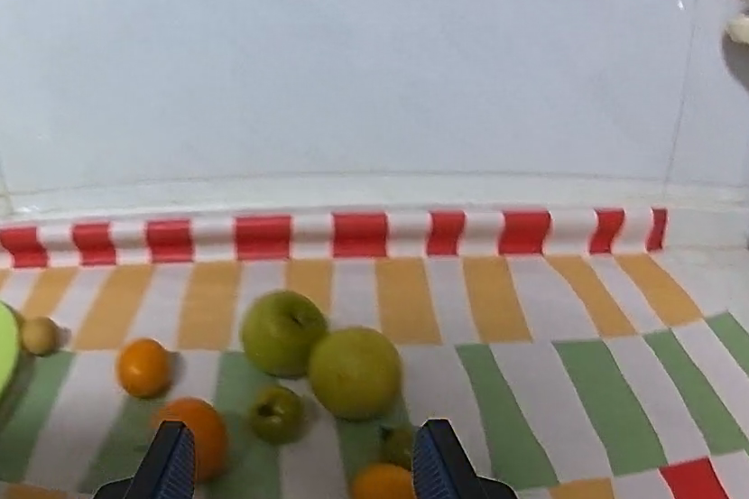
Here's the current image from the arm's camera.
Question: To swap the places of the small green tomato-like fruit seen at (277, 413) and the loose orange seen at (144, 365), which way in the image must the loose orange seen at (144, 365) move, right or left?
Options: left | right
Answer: right

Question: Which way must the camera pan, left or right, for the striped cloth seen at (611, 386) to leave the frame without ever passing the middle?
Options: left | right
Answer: left

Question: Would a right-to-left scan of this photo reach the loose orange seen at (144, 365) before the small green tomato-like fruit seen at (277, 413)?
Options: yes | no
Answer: no

